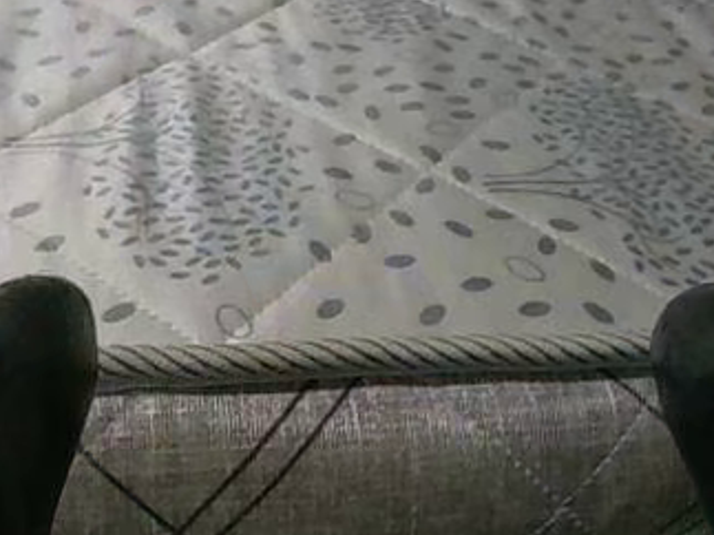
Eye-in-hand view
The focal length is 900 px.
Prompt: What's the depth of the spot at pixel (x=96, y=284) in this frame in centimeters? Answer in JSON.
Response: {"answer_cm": 23.3}

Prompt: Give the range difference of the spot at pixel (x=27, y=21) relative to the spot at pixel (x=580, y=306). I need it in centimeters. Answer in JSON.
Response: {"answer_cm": 7.1}

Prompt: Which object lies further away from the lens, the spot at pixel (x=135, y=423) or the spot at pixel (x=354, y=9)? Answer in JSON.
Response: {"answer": "spot at pixel (x=354, y=9)"}

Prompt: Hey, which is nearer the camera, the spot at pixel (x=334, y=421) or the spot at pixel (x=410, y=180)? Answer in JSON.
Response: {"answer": "spot at pixel (x=334, y=421)"}

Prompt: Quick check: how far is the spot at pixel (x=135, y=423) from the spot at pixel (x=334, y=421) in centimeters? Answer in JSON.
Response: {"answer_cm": 4.8}

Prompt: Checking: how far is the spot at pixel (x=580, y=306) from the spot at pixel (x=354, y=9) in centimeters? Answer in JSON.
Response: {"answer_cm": 16.6}

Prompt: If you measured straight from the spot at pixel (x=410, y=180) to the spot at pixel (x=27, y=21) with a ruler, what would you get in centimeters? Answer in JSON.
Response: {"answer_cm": 15.5}

